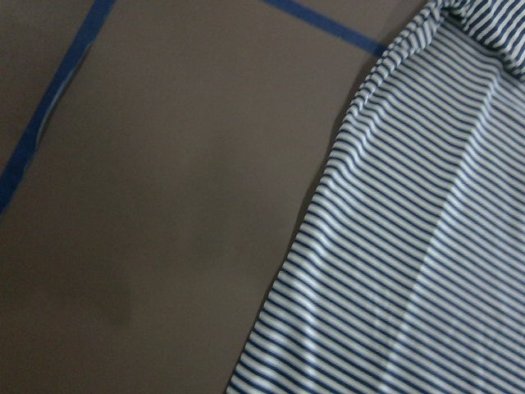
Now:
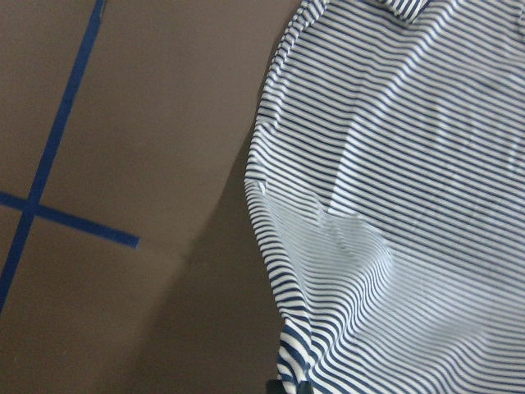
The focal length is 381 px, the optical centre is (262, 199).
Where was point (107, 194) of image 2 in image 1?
out of view
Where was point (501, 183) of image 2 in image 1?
out of view
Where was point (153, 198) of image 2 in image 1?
out of view
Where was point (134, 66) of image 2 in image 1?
out of view
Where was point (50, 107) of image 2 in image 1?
out of view
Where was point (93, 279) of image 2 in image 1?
out of view
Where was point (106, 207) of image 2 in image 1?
out of view
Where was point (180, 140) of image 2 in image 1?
out of view
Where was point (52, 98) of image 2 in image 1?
out of view
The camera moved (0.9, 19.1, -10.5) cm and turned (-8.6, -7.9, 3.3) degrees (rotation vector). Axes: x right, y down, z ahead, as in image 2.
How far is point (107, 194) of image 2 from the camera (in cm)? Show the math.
Same point in image 1: out of view, so can't triangulate
Estimated depth ≈ 31.7 cm
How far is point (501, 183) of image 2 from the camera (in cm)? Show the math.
Same point in image 1: out of view, so can't triangulate
Estimated depth ≈ 33.6 cm
